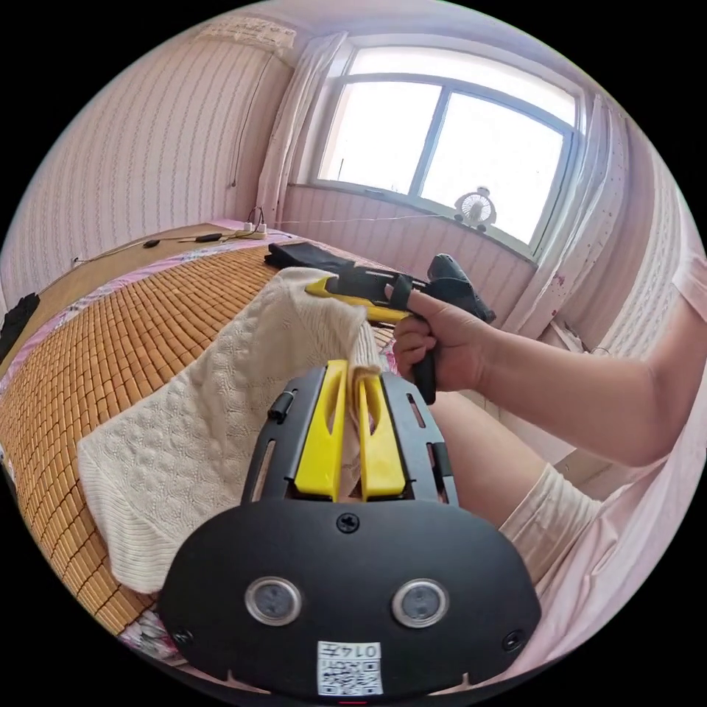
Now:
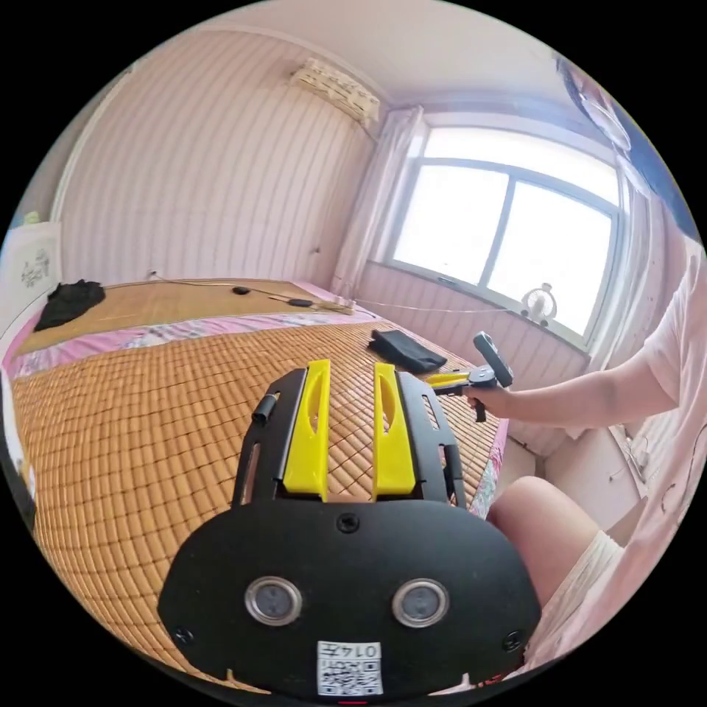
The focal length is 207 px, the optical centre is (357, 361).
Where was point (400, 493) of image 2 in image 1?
on the gripper
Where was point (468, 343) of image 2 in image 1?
[403, 254]
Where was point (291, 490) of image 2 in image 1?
on the gripper
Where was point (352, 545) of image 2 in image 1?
on the gripper
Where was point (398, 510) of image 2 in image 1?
on the gripper
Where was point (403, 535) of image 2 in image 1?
on the gripper
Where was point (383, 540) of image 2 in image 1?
on the gripper
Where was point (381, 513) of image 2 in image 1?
on the gripper
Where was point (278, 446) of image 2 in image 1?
on the gripper
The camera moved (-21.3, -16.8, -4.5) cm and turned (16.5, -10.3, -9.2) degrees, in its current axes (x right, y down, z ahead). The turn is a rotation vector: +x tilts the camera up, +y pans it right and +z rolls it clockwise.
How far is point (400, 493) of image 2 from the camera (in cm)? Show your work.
Same point in image 1: it moves with the camera, so can't triangulate
Depth ≈ 6.0 cm
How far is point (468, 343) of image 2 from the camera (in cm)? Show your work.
Same point in image 1: (403, 254)
Lens distortion: too large to triangulate
Depth ≈ 169.8 cm
